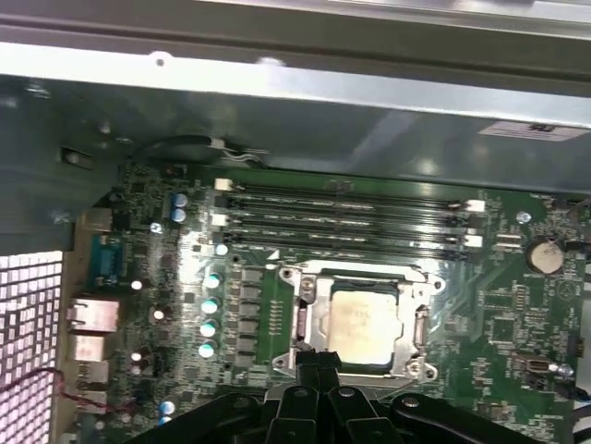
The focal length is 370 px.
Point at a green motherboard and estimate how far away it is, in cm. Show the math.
Position in the image: (441, 290)
Edge pixels: (119, 301), (579, 329)
Apparent size = √((579 - 119)² + (329 - 301)²) = 461 px
Actual size ≈ 28.7 cm
Depth = focal length × actual size / apparent size = 370 × 28.7 / 461 = 23.0 cm
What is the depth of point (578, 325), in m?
0.235
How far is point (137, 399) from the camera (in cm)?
21.2
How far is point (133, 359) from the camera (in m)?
0.215
